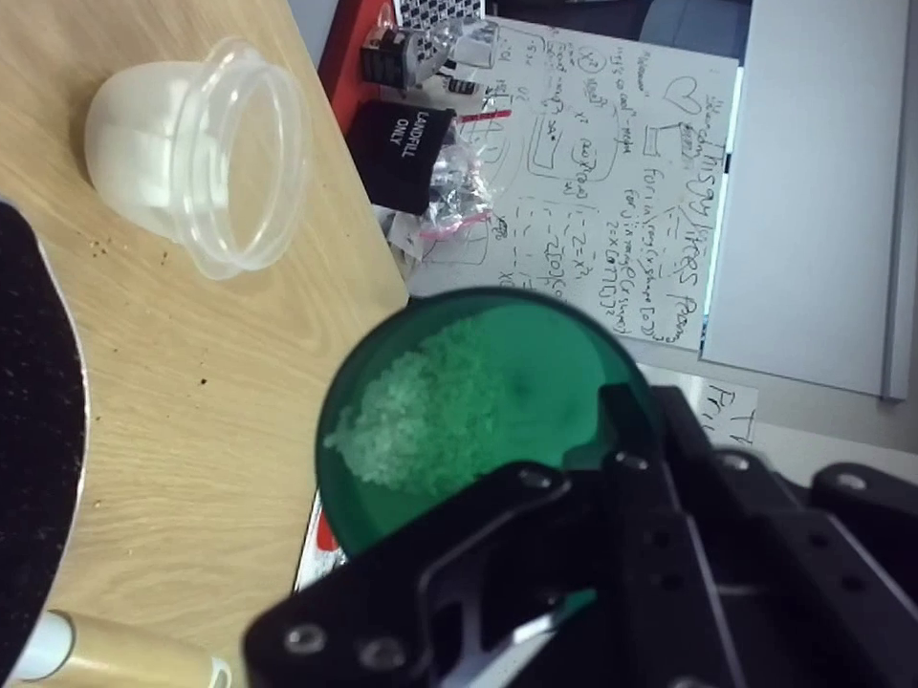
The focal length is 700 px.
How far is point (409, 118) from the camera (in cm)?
122.9
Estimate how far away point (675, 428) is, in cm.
14.4
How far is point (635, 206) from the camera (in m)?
1.621
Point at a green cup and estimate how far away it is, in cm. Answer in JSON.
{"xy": [464, 388], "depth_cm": 17.1}
